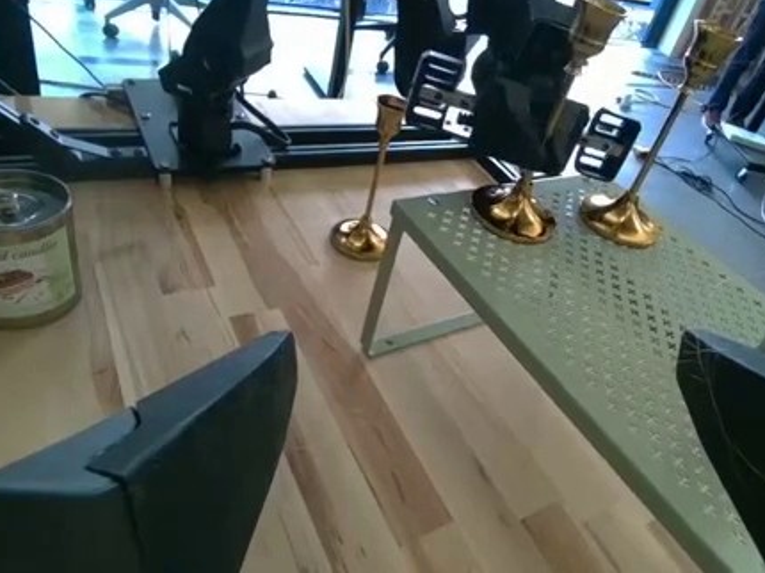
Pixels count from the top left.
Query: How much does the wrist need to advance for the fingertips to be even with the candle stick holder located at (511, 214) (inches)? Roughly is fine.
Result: 12
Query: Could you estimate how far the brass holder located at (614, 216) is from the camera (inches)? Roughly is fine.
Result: 18
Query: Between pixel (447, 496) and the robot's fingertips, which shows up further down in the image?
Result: pixel (447, 496)
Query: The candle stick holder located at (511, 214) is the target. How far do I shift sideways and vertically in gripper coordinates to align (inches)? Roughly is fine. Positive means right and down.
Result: 1, 3
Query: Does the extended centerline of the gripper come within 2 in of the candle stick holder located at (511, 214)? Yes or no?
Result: no
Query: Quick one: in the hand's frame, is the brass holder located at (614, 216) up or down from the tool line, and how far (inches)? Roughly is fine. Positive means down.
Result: 3
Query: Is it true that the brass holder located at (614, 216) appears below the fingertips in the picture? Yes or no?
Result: no
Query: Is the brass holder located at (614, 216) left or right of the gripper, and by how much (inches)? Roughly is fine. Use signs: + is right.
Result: 5
